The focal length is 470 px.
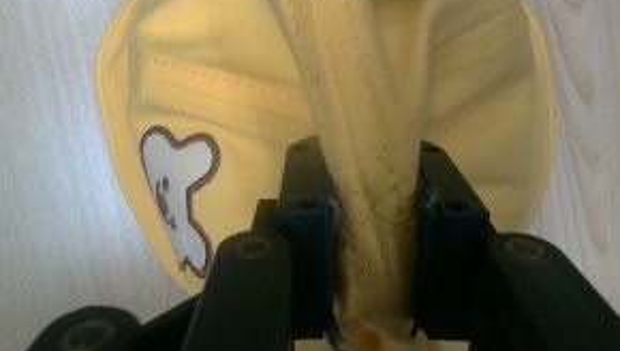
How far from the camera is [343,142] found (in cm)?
8.4

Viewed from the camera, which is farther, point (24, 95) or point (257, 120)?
point (24, 95)

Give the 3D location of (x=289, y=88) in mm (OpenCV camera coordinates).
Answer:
(-5, -22, 116)

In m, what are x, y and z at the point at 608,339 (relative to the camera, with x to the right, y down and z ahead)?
(0.035, 0.019, 0.054)

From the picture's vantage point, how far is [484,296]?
0.075 meters

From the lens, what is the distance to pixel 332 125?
8.4 cm

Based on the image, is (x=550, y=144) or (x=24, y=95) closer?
(x=24, y=95)

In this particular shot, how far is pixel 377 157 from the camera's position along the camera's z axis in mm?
85

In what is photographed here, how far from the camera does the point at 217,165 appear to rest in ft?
0.404

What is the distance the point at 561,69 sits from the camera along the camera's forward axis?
24.2 centimetres

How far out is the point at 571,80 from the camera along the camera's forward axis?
0.800ft

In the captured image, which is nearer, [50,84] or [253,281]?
[253,281]

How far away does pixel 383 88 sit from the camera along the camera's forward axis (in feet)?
0.276

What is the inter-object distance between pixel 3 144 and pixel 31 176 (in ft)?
0.063

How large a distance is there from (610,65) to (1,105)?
30.9cm

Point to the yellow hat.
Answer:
(217, 37)

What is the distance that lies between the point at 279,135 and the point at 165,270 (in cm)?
14.3
